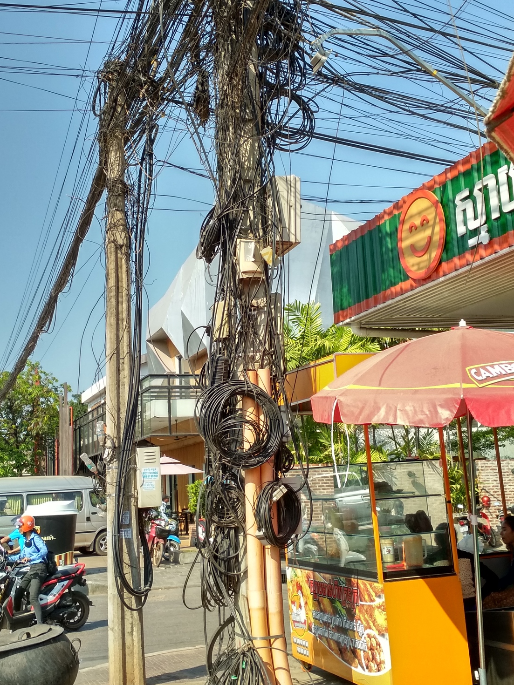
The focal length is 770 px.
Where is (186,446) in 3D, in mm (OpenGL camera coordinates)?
(-2890, -4243, -31650)

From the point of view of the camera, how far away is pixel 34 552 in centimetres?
1019

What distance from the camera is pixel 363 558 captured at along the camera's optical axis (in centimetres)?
652

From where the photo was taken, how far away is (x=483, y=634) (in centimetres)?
608

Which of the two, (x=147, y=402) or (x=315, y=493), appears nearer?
(x=315, y=493)

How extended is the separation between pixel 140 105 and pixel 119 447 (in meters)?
3.53

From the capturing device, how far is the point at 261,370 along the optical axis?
5891 mm

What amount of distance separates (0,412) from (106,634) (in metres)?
24.8

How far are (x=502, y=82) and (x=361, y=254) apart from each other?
623 centimetres

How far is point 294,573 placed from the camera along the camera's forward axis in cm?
769

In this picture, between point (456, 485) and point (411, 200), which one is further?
point (456, 485)

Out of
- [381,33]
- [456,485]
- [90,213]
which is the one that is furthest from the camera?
[456,485]

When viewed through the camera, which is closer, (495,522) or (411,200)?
(411,200)

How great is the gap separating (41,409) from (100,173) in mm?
27427

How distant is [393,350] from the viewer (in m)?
6.15

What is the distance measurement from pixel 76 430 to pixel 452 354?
29859mm

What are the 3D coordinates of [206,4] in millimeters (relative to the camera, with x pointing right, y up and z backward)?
(-426, 2841, -6363)

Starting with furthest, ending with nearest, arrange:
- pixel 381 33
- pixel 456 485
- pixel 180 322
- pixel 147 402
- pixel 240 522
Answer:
1. pixel 180 322
2. pixel 147 402
3. pixel 456 485
4. pixel 381 33
5. pixel 240 522

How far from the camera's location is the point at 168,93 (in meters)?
7.49

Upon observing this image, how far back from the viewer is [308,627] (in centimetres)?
745

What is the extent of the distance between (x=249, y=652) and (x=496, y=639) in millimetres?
2170

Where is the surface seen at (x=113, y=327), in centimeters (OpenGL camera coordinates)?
(-145, 15, -778)

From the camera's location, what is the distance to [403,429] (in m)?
13.7
